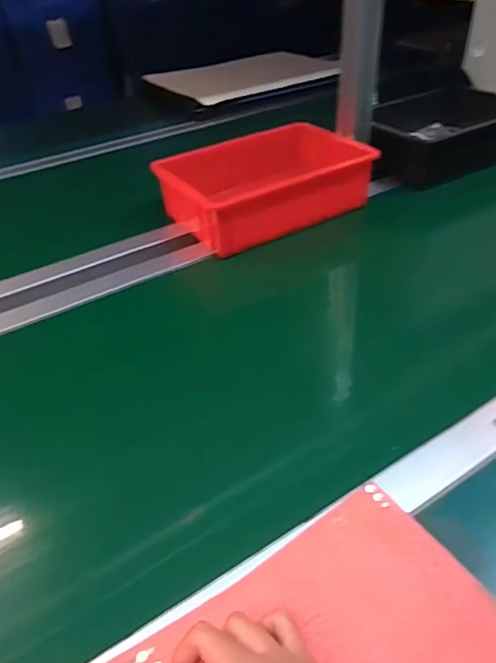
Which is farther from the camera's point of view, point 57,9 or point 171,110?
point 171,110

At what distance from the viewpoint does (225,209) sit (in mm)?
674

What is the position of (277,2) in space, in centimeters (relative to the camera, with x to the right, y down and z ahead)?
(14.0, -158.1, 243.2)

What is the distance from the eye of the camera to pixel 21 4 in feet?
6.61

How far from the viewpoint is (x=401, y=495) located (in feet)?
1.31

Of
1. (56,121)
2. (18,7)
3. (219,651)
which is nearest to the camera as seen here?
(219,651)

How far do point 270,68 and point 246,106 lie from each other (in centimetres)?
44.2

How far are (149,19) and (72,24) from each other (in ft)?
1.07

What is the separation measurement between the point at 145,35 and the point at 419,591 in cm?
245.8

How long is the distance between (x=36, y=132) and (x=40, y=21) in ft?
1.43

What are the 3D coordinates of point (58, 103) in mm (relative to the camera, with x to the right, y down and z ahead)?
(-831, -999, 2213)

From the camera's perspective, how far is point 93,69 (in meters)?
2.27

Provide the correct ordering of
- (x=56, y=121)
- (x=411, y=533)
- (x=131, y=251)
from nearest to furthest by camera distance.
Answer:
1. (x=411, y=533)
2. (x=131, y=251)
3. (x=56, y=121)

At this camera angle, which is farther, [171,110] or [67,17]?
[171,110]

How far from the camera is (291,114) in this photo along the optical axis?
3.817 ft

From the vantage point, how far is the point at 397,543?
0.36 m

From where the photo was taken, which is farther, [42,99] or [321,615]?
[42,99]

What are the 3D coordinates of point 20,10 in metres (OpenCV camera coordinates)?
(-0.916, -1.292, 2.033)

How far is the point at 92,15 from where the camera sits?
216.7 cm

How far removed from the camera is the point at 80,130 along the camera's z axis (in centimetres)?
232.9

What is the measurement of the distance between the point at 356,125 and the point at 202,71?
35.01 inches

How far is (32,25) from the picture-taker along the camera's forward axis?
81.79 inches

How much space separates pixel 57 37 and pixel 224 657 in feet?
8.06
